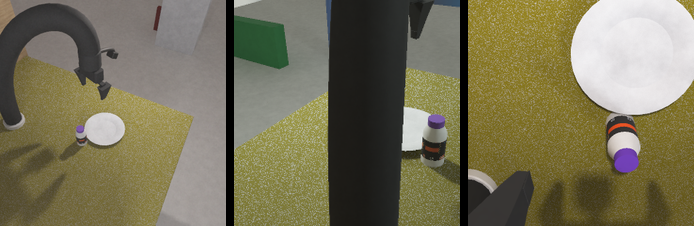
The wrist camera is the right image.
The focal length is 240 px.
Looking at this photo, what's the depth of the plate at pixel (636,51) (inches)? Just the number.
11.7
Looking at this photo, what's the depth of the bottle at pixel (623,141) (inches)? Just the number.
11.4
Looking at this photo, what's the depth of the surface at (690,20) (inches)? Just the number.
10.3
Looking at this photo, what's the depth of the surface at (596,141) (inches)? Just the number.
15.0
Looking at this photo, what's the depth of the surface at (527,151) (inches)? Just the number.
15.7
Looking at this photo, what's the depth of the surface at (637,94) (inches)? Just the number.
12.8
